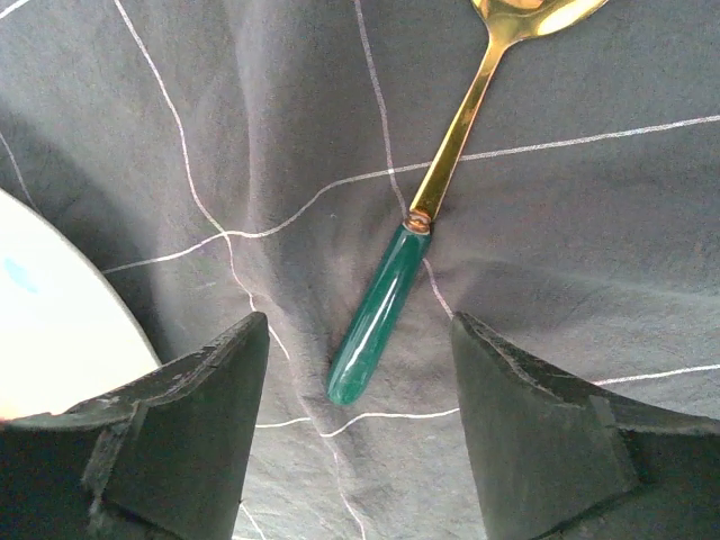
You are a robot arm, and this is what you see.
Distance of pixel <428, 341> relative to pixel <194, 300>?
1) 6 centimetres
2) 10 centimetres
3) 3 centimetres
2
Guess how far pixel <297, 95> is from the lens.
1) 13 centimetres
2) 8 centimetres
1
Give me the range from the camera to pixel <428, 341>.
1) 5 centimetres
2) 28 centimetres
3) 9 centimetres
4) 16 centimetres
4
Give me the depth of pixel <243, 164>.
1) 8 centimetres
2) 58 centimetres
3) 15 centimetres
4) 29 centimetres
3
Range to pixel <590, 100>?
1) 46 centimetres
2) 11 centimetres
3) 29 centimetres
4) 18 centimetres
2
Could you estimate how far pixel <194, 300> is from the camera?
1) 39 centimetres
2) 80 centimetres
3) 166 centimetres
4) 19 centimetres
4
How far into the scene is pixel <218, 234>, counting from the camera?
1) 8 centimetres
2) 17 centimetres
2
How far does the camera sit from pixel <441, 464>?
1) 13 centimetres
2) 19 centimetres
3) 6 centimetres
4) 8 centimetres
2
